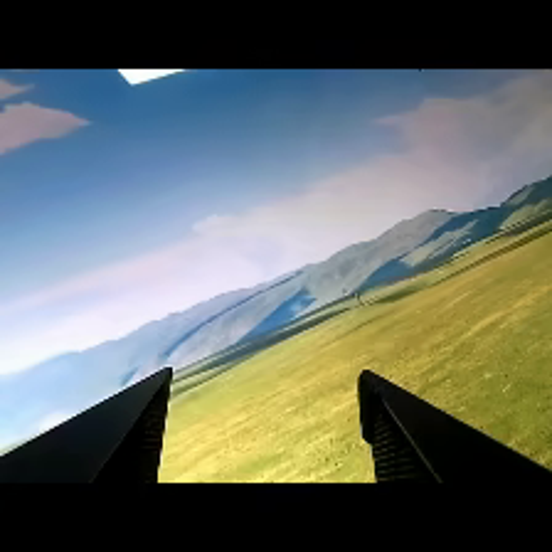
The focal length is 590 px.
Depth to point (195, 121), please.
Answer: 783 mm, roughly.
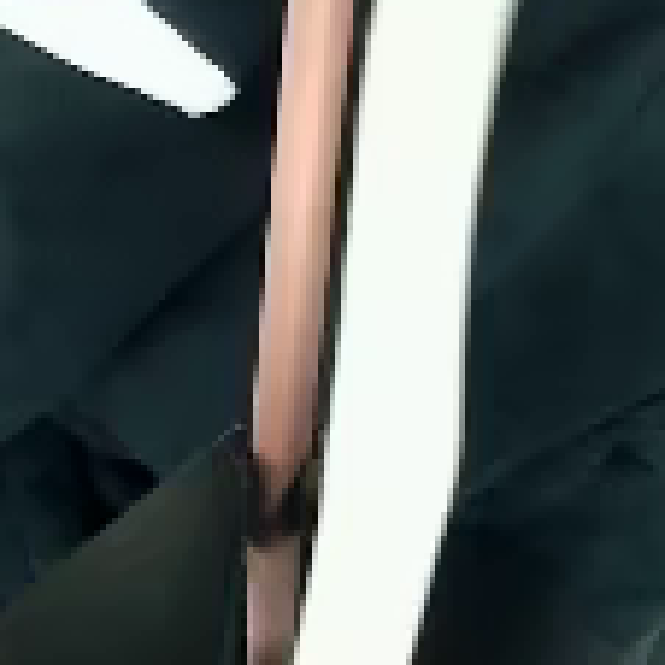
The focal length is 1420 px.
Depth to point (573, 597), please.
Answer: 332 mm, roughly.
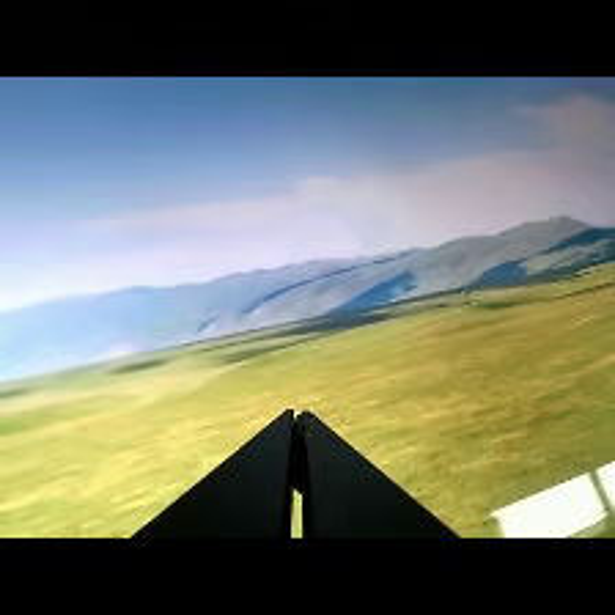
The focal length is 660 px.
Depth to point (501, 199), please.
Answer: 772 mm, roughly.
